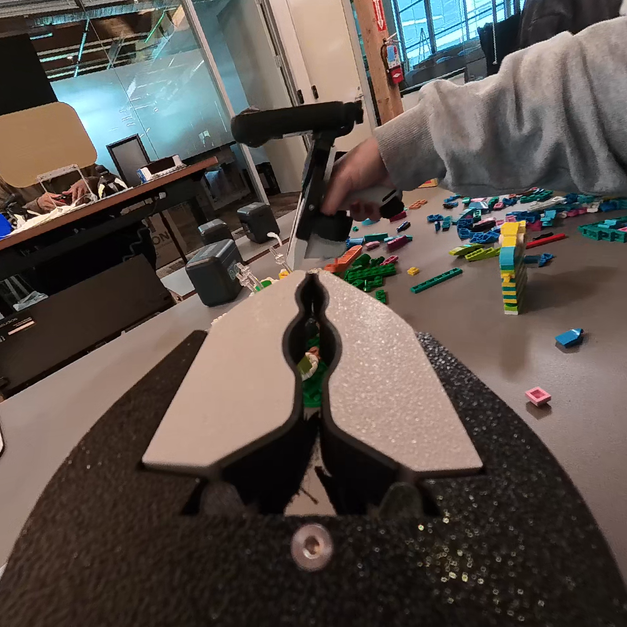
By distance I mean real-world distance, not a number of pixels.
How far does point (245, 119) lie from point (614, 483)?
36.4 cm

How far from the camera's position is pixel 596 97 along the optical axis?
0.889 ft

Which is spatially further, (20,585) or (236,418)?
(236,418)

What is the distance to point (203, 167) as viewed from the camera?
5.465 ft

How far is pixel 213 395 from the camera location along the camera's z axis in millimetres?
77

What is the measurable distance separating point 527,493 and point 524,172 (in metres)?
0.331

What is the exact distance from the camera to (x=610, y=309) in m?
0.222

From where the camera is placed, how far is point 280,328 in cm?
9.7

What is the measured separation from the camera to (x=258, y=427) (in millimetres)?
71

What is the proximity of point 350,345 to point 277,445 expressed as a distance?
0.033 metres

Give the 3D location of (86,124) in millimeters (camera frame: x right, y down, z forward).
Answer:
(-2075, -1724, 3143)

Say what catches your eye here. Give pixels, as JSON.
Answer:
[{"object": "green flower model", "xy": [314, 381]}]

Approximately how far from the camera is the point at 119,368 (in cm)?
37.6

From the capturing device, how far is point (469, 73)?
4026mm

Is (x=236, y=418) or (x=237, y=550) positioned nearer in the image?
(x=237, y=550)

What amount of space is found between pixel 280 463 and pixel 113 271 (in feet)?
1.895

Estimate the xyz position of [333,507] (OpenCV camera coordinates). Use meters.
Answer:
(0.009, 0.092, 0.172)
